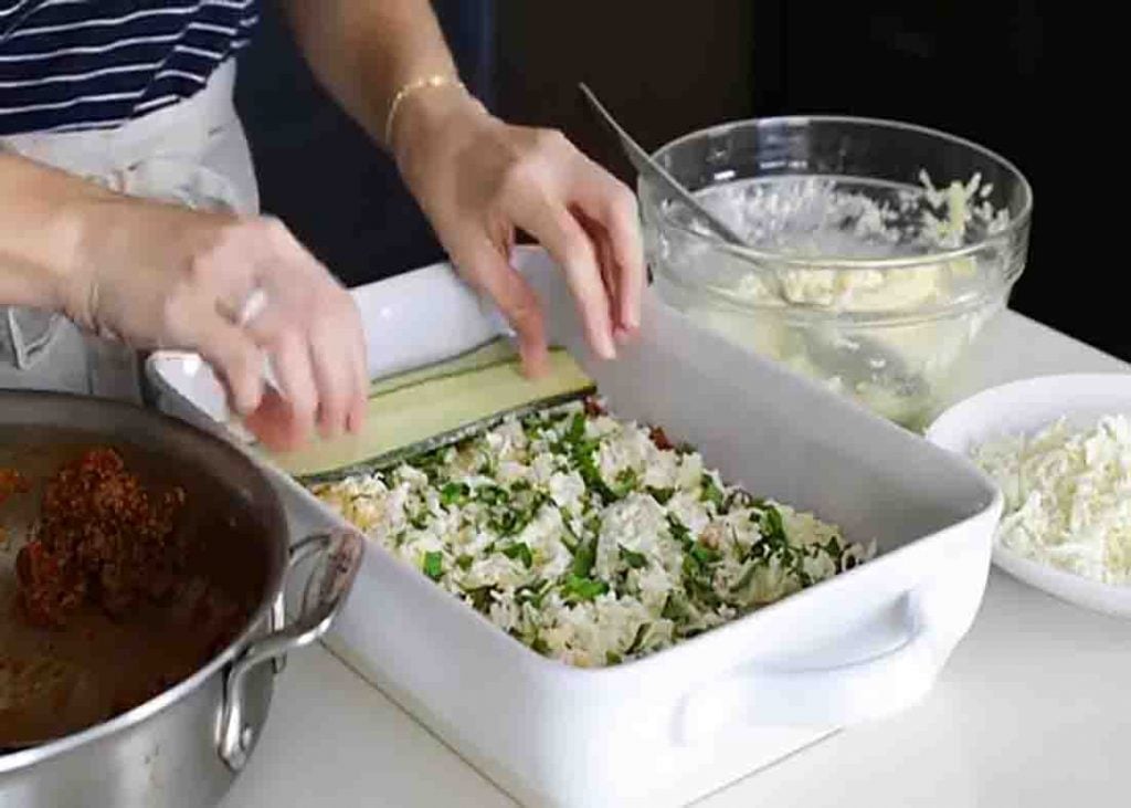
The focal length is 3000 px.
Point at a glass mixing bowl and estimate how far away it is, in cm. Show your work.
Location: (845, 249)
Edge pixels: (642, 208), (1011, 283)
Apparent size = √((1011 - 642)² + (283 - 208)²) = 377 px
Actual size ≈ 21.8 cm
Distance from the camera = focal length × actual size / apparent size = 3000 × 21.8 / 377 = 173.5 cm
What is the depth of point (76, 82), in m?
1.784
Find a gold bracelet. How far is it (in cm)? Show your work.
Location: (413, 90)
Edge pixels: (384, 123), (454, 76)
Apparent size = √((454 - 384)² + (123 - 76)²) = 84 px
Actual size ≈ 4.8 cm
Distance from the camera = focal length × actual size / apparent size = 3000 × 4.8 / 84 = 171.4 cm
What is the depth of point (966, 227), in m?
1.818
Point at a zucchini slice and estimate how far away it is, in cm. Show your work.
Location: (437, 410)
Edge pixels: (275, 464), (573, 363)
Apparent size = √((573 - 275)² + (464 - 363)²) = 315 px
Actual size ≈ 17.1 cm
Distance from the camera = focal length × actual size / apparent size = 3000 × 17.1 / 315 = 162.9 cm
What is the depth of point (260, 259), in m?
1.404
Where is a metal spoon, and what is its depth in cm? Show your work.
Location: (815, 344)
Edge pixels: (578, 86), (913, 395)
Apparent size = √((913 - 578)² + (395 - 86)²) = 456 px
Actual size ≈ 25.7 cm
Distance from the camera = focal length × actual size / apparent size = 3000 × 25.7 / 456 = 169.1 cm
